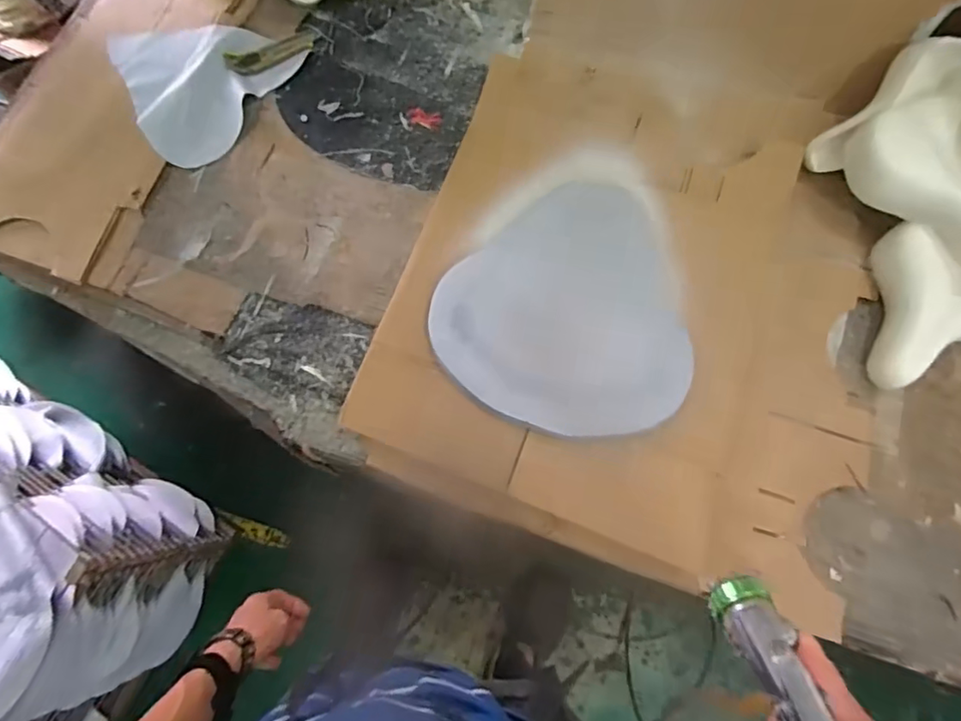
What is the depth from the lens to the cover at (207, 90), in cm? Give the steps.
Edges: (107, 51), (308, 52)
Actual size parallel to the image plane ≈ 31.5 cm
Size in pixels = sqrt((308 - 107)^2 + (52 - 51)^2) = 201 px
Focal length ≈ 530 px
Distance = focal length * actual size / size in pixels = 530 * 31.5 / 201 = 83.1 cm
